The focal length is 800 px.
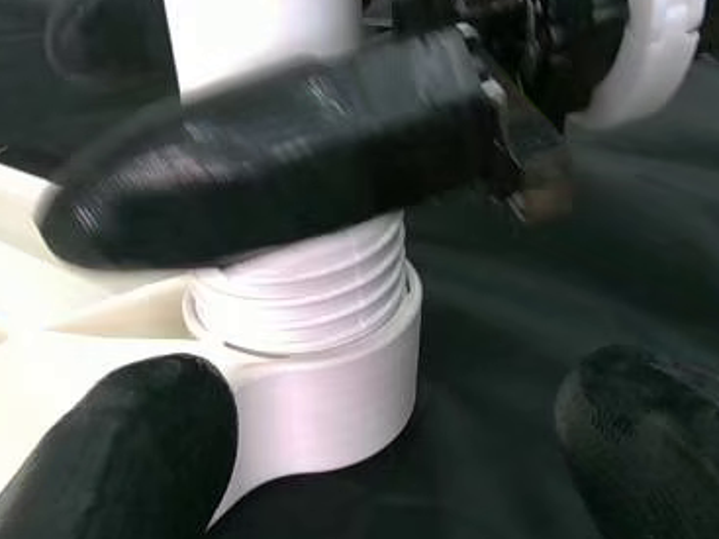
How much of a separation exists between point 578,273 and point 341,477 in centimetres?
12.5

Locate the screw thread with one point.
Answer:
[304,281]

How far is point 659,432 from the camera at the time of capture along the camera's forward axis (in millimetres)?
77

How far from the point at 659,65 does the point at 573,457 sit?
0.068m

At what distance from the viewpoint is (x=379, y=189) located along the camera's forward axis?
0.114 meters

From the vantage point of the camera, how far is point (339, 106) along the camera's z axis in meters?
0.110

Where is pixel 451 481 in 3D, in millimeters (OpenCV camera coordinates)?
(25, 57, 212)

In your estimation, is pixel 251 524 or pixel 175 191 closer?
pixel 175 191

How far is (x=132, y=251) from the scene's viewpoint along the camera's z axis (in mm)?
113

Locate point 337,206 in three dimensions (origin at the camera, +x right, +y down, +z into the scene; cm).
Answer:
(-0.3, -0.9, 11.2)

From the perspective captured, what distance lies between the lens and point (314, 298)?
0.593 ft

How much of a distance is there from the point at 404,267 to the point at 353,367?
2.9cm

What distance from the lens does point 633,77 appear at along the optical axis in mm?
132

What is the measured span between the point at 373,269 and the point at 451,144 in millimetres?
72

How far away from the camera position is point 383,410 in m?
0.209

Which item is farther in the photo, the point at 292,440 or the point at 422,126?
the point at 292,440

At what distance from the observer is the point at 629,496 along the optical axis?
0.262 feet

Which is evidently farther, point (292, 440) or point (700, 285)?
point (700, 285)
